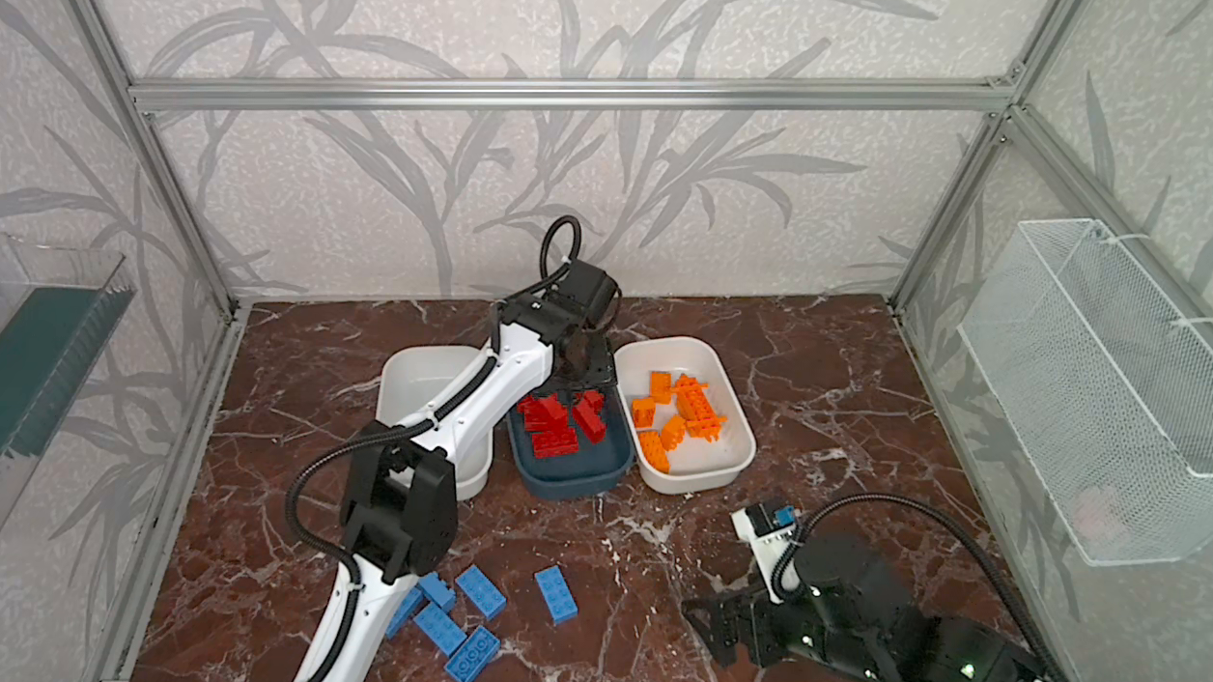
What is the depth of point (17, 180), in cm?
79.1
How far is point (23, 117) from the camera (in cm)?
79.4
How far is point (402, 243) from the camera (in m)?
1.182
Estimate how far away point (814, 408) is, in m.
1.094
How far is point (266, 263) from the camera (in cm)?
121.3
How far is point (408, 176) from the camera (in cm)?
109.0
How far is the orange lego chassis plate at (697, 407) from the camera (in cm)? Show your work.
Endpoints: (679, 374), (715, 440)
Real size ≈ 11.2 cm
Size in pixels = √((715 − 679)² + (440 − 374)²) = 75 px
Focal length ≈ 710 px
Depth = focal length × real size / size in pixels = 710 × 11.2 / 75 = 106.0 cm
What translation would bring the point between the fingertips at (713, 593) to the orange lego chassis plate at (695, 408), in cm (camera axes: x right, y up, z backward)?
4.4, 18.0, -27.8
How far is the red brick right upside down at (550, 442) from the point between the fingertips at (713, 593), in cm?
33.9
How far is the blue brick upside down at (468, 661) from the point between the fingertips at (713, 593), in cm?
29.7
